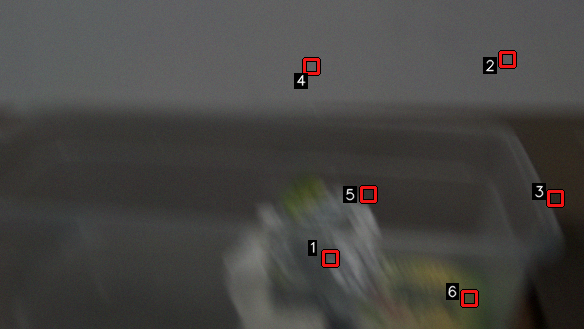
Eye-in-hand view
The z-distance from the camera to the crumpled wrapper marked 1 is 265 mm.
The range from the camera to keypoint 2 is 595 mm.
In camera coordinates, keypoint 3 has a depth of 467 mm.
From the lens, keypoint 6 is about 267 mm away.
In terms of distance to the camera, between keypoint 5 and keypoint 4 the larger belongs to keypoint 4.
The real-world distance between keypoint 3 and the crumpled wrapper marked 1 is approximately 285 mm.
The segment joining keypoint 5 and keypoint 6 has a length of 129 mm.
